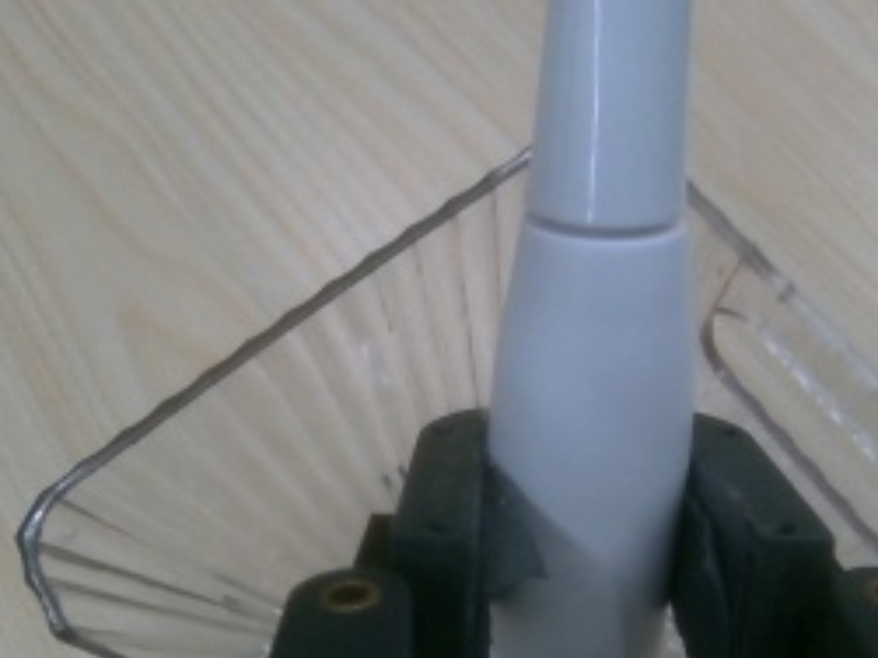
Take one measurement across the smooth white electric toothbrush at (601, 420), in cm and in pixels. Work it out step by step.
Actual span ~ 2.3 cm
Edges: (491, 414), (690, 425)
Span in the image = sqrt((690 - 491)**2 + (425 - 414)**2) = 199 px
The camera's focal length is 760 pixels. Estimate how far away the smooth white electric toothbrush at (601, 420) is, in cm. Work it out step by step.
Distance from the camera = focal length * actual span / span in the image = 760 * 2.3 / 199 = 8.8 cm
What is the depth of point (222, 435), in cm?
20.3
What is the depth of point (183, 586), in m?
0.19
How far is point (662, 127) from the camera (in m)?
0.07
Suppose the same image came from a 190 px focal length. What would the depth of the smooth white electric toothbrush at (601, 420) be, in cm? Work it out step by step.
Distance from the camera = focal length * actual span / span in the image = 190 * 2.3 / 199 = 2.2 cm
